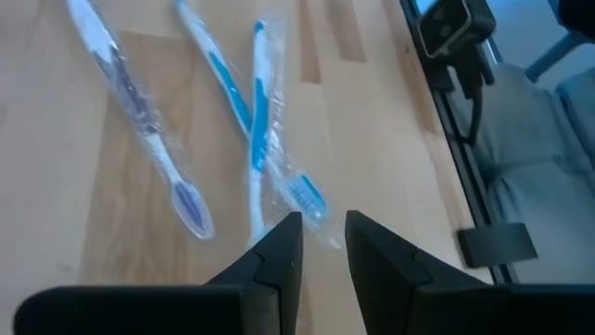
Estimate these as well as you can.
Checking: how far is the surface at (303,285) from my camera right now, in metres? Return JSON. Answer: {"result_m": 0.158}
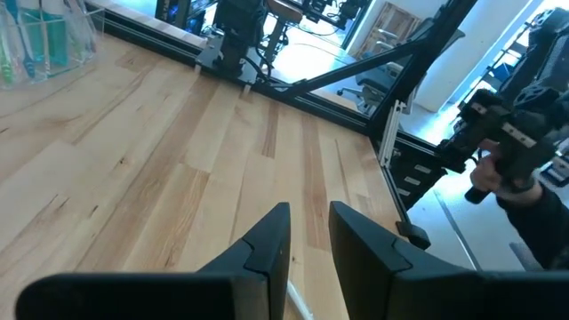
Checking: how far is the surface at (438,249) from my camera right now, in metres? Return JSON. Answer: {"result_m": 1.901}
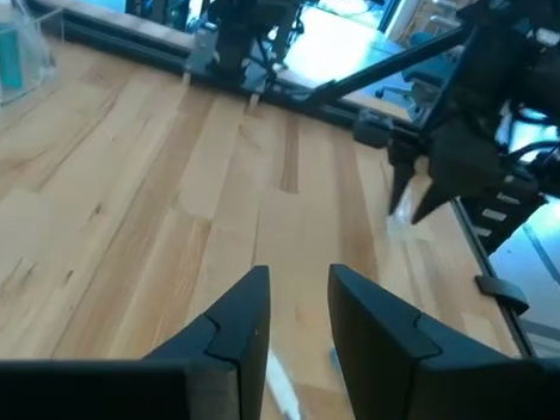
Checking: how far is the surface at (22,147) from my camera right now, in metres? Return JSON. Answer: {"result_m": 0.370}
